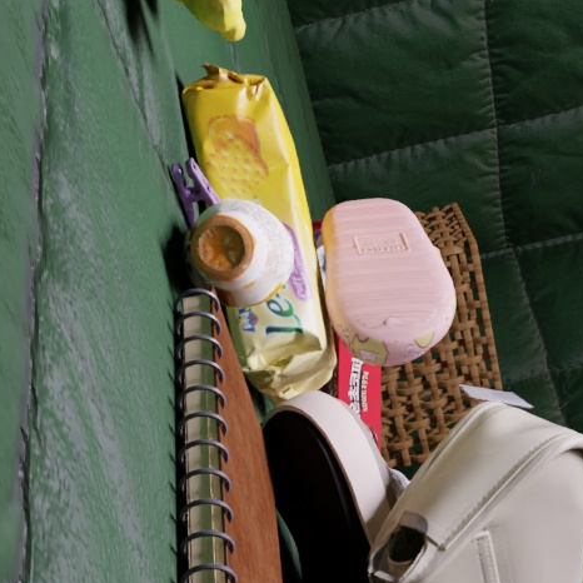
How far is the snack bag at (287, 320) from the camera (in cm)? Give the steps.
Edges: (216, 65), (289, 398)
Actual size parallel to the image plane ≈ 25.3 cm
Size in pixels = √((289 − 216)² + (398 − 65)²) = 341 px
Focal length ≈ 1150 px
Distance = focal length × actual size ÷ size in pixels = 1150 × 25.3 ÷ 341 = 85.3 cm
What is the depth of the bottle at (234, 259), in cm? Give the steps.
Edges: (240, 199), (240, 307)
Actual size parallel to the image plane ≈ 6.3 cm
Size in pixels = 307 − 199 = 108 px
Distance = focal length × actual size ÷ size in pixels = 1150 × 6.3 ÷ 108 = 67.1 cm
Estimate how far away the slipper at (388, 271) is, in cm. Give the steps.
Edges: (388, 198), (388, 366)
Actual size parallel to the image plane ≈ 12.7 cm
Size in pixels = 366 − 198 = 168 px
Distance = focal length × actual size ÷ size in pixels = 1150 × 12.7 ÷ 168 = 86.9 cm
